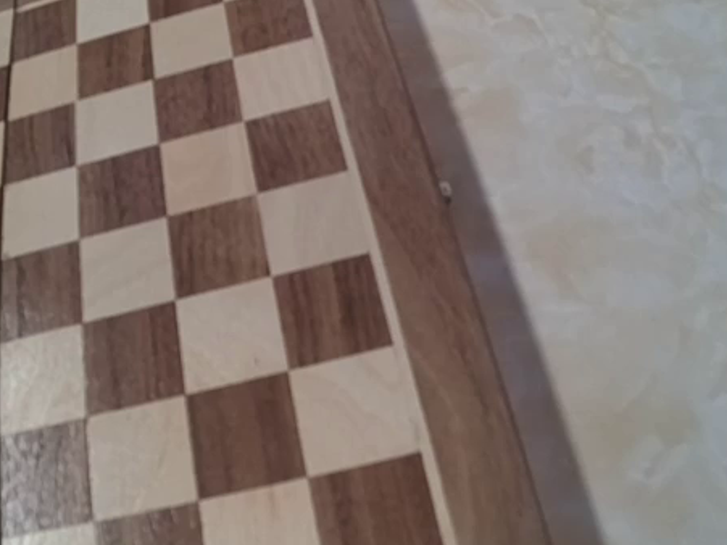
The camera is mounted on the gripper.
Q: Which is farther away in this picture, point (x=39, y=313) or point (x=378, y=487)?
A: Point (x=39, y=313).
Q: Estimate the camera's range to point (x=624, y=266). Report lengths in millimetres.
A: 255 mm.
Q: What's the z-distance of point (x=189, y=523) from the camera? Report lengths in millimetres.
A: 208 mm.
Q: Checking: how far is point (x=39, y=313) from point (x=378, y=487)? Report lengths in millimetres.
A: 118 mm.
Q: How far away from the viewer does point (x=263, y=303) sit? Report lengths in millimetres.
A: 236 mm.
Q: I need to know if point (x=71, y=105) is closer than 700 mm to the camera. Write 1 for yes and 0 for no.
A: 1
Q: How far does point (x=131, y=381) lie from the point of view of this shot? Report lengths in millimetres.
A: 229 mm.
